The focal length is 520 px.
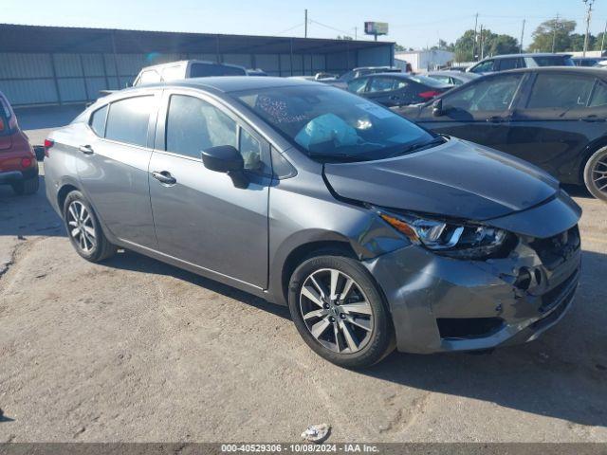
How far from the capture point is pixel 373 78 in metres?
12.6

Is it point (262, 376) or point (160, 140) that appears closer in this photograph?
point (262, 376)

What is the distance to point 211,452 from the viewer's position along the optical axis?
253 cm

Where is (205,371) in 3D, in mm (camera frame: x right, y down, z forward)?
(-599, 876, 3199)

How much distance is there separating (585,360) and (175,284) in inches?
122

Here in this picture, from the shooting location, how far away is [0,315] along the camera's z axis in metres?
4.09

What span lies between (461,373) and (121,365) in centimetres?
208

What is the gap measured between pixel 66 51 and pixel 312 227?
31252 millimetres

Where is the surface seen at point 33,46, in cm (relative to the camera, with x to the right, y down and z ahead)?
(-1406, -941, 2733)

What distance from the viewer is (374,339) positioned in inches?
116

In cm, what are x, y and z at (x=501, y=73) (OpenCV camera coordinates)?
(257, -200, 681)

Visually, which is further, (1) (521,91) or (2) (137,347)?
(1) (521,91)

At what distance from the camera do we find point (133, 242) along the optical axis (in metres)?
4.46

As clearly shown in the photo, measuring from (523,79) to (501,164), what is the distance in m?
3.67

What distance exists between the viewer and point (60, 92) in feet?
97.1

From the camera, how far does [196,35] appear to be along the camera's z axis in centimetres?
2889

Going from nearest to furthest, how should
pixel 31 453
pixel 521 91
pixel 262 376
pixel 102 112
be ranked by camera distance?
pixel 31 453 < pixel 262 376 < pixel 102 112 < pixel 521 91

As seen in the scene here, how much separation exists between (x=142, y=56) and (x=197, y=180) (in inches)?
1270

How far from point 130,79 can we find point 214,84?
3096cm

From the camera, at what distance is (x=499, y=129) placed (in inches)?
260

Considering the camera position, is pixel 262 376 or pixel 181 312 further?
pixel 181 312

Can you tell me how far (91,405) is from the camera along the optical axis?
9.62 ft

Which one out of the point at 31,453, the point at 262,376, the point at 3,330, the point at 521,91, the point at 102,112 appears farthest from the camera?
the point at 521,91
